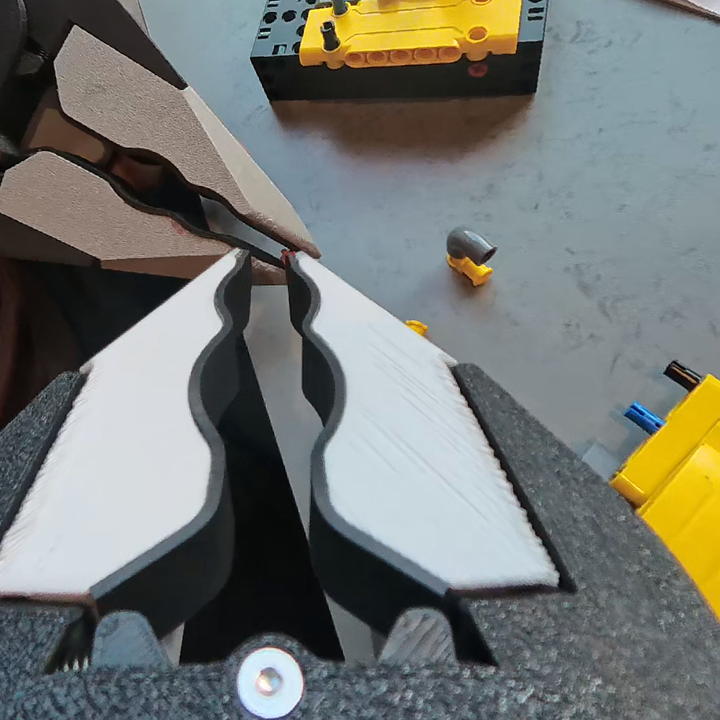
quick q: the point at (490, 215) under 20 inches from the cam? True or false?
true
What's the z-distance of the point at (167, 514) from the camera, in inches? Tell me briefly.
The depth of the point at (167, 514) is 2.8 inches.
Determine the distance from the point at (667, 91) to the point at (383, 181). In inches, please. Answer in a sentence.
The straight-line distance between the point at (667, 91) and the point at (383, 181) is 3.8 inches.
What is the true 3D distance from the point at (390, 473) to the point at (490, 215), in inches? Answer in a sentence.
The straight-line distance between the point at (390, 473) and the point at (490, 215) is 5.6 inches.
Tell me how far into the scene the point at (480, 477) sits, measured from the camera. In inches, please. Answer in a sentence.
The distance from the camera to the point at (480, 477) is 3.2 inches.
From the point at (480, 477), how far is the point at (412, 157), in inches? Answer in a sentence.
Going straight from the point at (480, 477) to the point at (412, 157) covers 6.3 inches.
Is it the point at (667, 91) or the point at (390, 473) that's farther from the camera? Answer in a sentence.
Of the pair the point at (667, 91) and the point at (390, 473), the one farther out is the point at (667, 91).
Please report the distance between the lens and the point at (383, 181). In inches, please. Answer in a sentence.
Looking through the camera, the point at (383, 181) is about 8.3 inches away.
